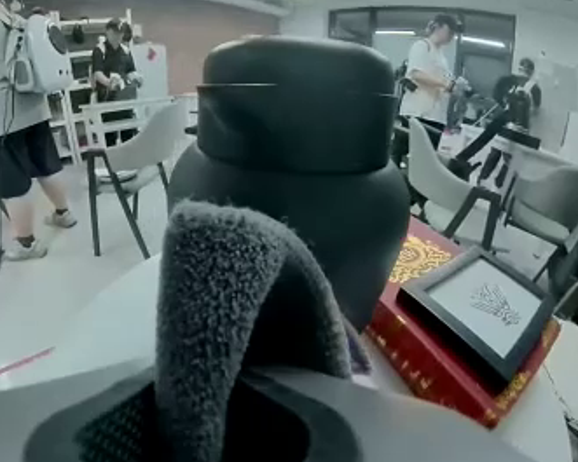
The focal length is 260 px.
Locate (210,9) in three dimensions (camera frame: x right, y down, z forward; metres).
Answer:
(-1.155, -4.125, 3.854)

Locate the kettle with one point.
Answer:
(301, 168)

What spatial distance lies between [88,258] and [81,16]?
386.8 cm

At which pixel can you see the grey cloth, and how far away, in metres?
(215, 314), 0.065 metres

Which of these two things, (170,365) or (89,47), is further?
(89,47)

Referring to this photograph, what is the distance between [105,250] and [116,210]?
54.8 centimetres

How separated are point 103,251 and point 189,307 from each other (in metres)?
1.603

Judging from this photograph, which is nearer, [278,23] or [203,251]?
[203,251]

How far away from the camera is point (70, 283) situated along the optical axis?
1.021 metres

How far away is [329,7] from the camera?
459.9 centimetres

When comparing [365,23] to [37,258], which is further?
[365,23]

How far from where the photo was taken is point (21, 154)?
2.932ft

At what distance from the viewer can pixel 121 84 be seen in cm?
194.8

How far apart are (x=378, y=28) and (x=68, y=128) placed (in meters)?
5.640

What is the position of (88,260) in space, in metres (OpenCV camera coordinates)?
(-1.117, 0.180, 1.191)

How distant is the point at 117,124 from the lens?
2.011 metres

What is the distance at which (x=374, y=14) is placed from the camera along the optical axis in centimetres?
437.8

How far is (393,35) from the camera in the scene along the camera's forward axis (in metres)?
4.351

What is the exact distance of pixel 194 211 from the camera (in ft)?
0.213
